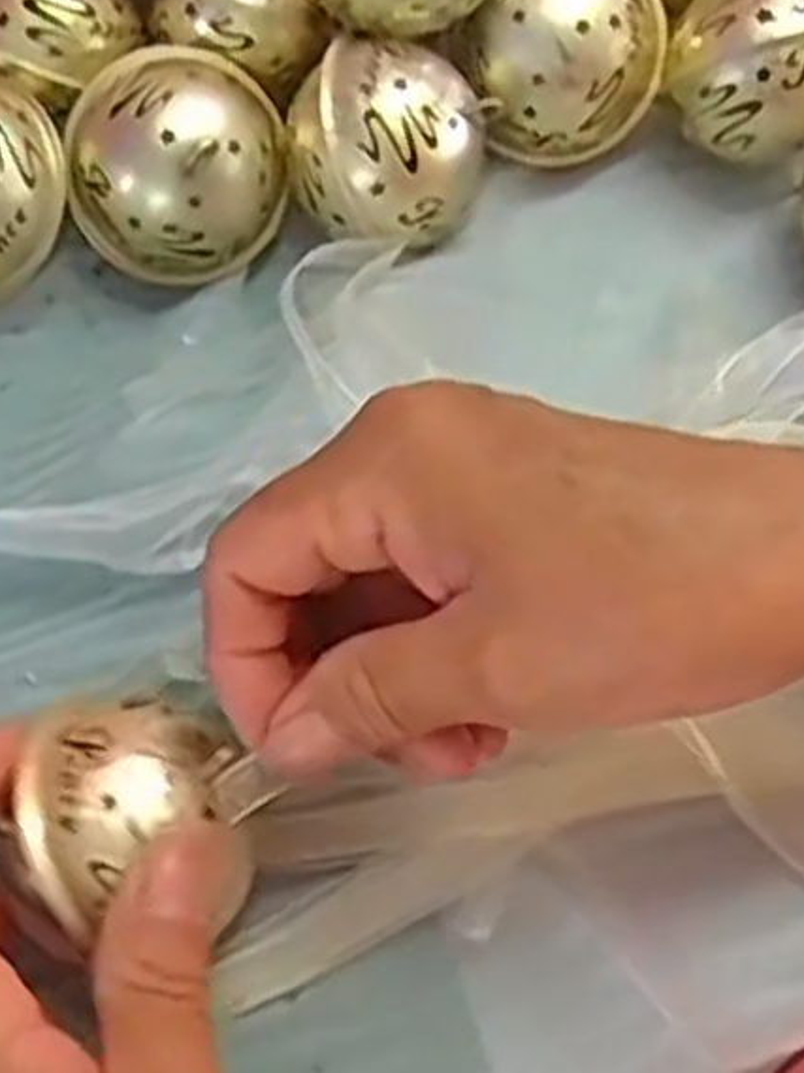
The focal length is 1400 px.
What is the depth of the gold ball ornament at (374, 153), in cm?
37.7
